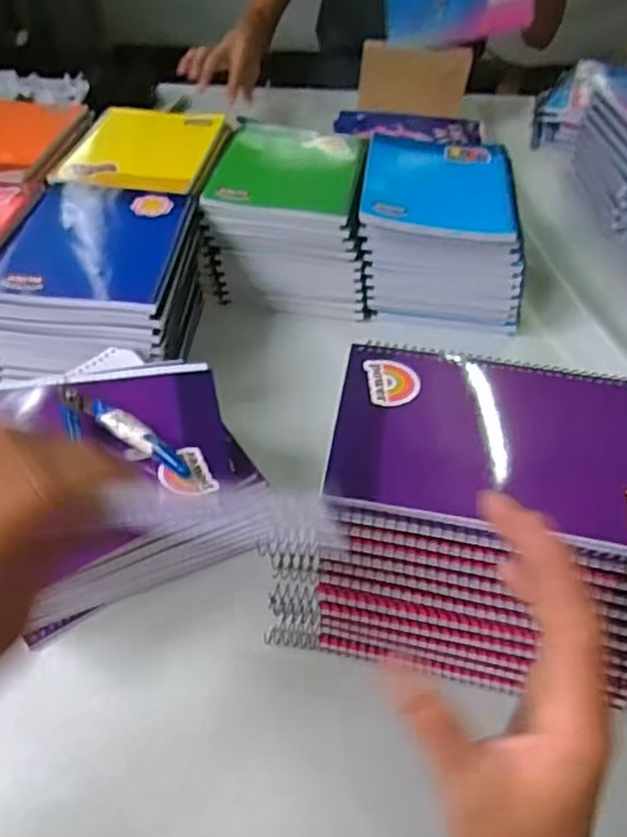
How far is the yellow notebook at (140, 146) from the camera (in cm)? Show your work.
Edge pixels: (49, 181), (228, 123)
Physical size ≈ 20.7 cm
Apparent size = sqrt((228 - 49)^2 + (181 - 123)^2) = 188 px
Focal length ≈ 650 px
Distance = focal length * physical size / apparent size = 650 * 20.7 / 188 = 71.6 cm
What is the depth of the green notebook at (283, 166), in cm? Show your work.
Edge pixels: (212, 170), (358, 191)
Physical size ≈ 15.6 cm
Apparent size = sqrt((358 - 212)^2 + (191 - 170)^2) = 148 px
Distance = focal length * physical size / apparent size = 650 * 15.6 / 148 = 68.5 cm
